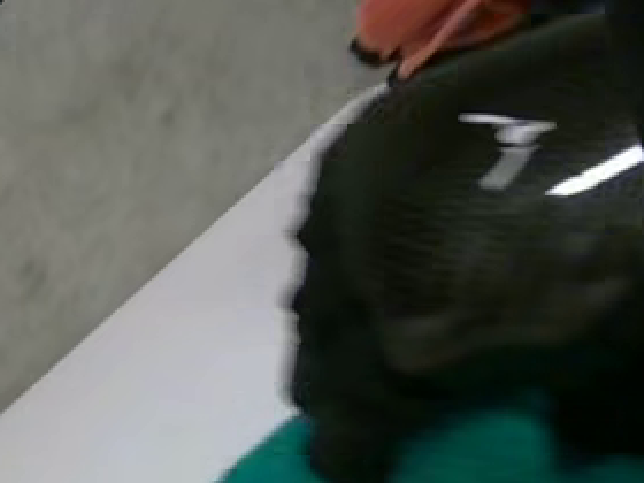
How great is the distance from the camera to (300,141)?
3.122 feet

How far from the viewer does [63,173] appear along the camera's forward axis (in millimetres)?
765

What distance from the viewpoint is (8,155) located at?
0.734 metres

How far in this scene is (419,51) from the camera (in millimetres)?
646

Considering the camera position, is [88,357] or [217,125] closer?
[88,357]

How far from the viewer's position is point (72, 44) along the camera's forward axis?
0.781 metres

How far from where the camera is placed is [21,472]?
0.588m

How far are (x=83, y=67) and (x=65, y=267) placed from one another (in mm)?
178

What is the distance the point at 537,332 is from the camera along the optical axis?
0.186 meters

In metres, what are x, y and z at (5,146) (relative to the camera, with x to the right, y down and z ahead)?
(-0.263, -0.079, 0.733)

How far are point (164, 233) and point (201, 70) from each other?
0.166 meters

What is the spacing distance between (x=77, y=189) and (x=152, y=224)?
0.081 metres

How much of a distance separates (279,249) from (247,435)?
0.247m

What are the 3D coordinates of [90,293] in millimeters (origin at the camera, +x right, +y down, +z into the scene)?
(-203, 45, 776)

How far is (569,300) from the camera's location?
185mm

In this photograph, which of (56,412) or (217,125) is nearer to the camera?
(56,412)

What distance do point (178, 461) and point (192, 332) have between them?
164mm

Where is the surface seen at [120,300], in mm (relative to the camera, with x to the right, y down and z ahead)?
(-180, 53, 794)

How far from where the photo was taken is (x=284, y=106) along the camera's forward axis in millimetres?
940

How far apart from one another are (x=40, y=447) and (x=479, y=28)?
16.20 inches
